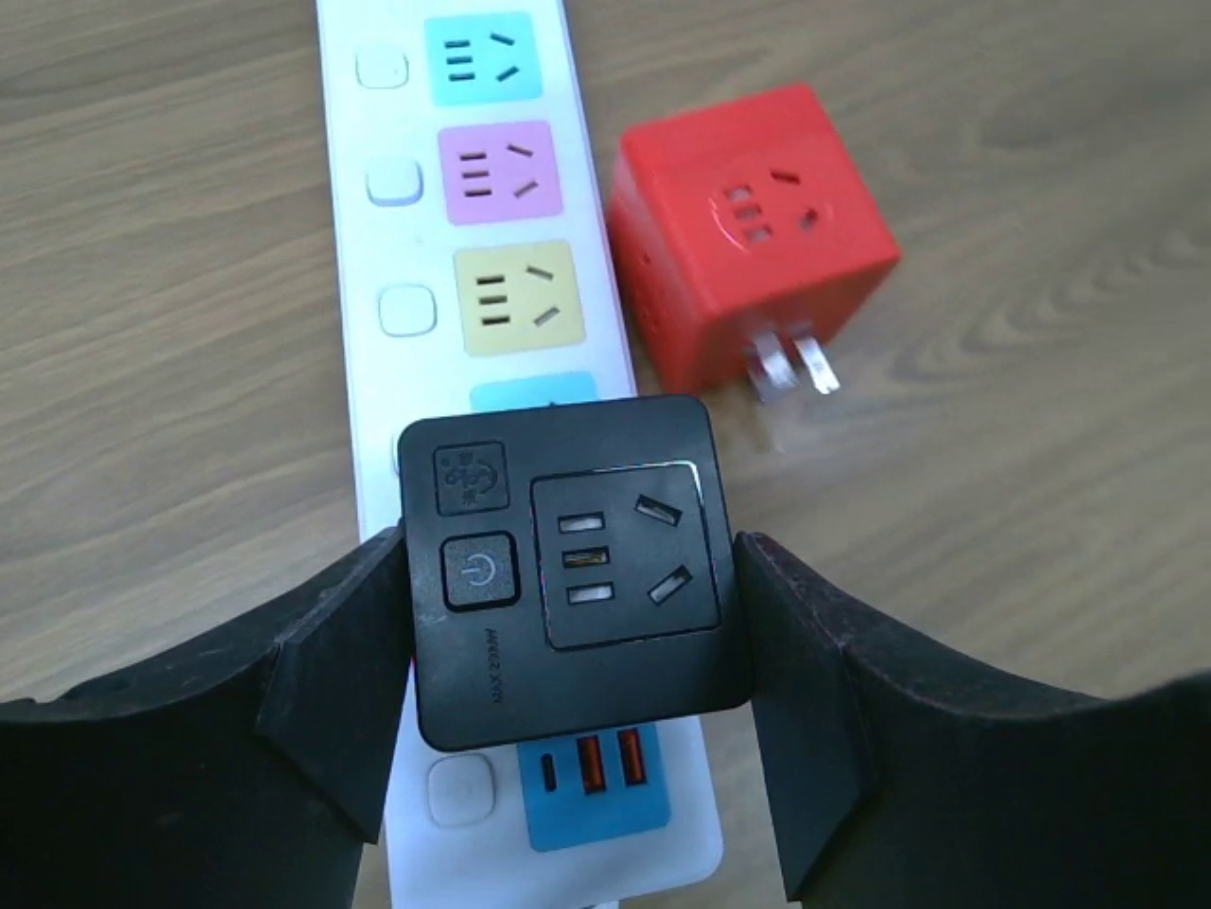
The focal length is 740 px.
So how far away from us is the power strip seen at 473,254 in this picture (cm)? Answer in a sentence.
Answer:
The distance from the camera to the power strip seen at 473,254 is 20.6 centimetres.
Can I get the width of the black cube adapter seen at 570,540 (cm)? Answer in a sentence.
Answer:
Edge to edge, the black cube adapter seen at 570,540 spans 5.6 centimetres.
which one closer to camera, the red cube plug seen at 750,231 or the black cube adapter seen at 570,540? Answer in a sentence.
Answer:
Between the red cube plug seen at 750,231 and the black cube adapter seen at 570,540, the lens is nearest to the black cube adapter.
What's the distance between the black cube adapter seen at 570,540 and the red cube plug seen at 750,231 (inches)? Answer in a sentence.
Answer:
The actual distance between the black cube adapter seen at 570,540 and the red cube plug seen at 750,231 is close to 4.1 inches.
